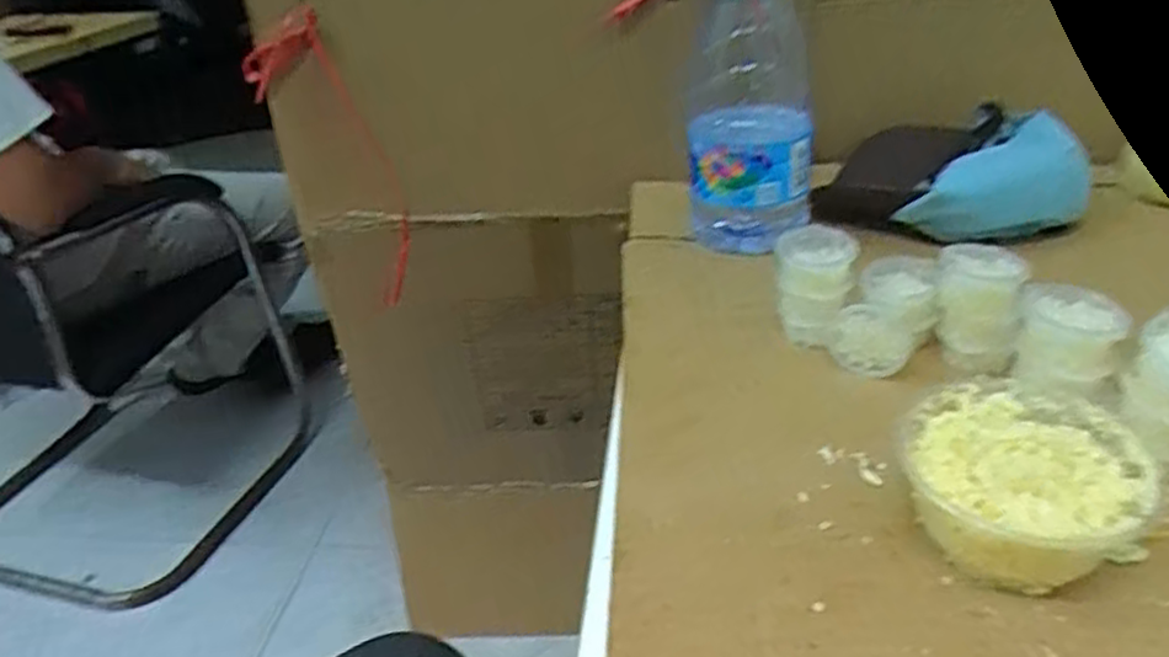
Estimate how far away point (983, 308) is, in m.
0.49
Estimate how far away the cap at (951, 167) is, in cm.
69.3
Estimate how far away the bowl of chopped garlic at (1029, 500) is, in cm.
39.0
